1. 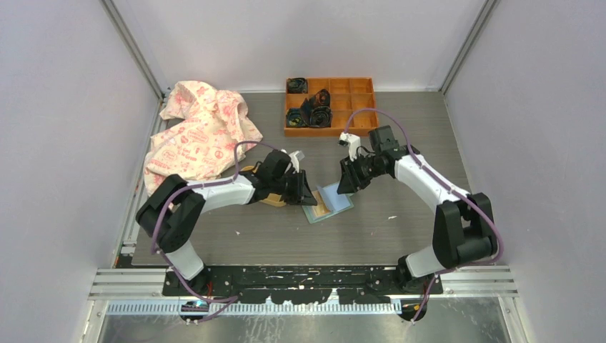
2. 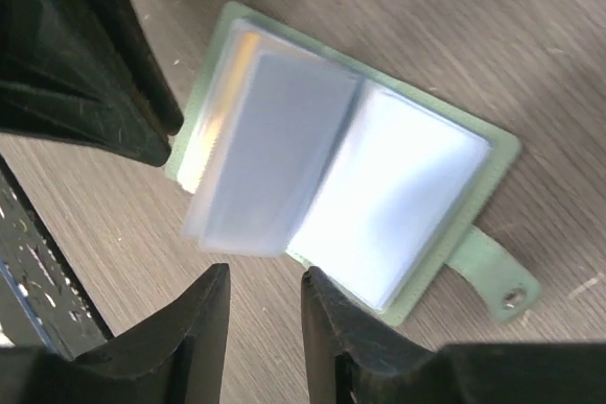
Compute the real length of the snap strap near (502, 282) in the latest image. 1.6 inches
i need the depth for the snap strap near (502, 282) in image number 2 7.9 inches
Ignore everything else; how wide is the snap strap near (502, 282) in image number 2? 0.9 inches
